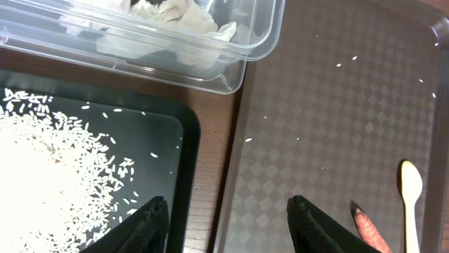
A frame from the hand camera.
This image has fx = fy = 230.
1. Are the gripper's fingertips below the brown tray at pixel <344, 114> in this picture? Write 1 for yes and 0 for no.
1.
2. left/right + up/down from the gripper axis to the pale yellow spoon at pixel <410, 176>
The alignment correction needed for the pale yellow spoon at pixel <410, 176> in the gripper's own frame is 0.239 meters right and 0.114 meters down.
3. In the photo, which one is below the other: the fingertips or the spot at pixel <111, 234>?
In the photo, the spot at pixel <111, 234> is below the fingertips.
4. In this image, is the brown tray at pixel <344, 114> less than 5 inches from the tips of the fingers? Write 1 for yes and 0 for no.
0
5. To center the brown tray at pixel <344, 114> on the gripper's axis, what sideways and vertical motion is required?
In gripper coordinates, pointing the fingers straight at the brown tray at pixel <344, 114> calls for a shift of 0.143 meters right and 0.036 meters down.
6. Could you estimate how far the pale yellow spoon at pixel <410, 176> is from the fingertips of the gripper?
The pale yellow spoon at pixel <410, 176> is 0.312 meters away.
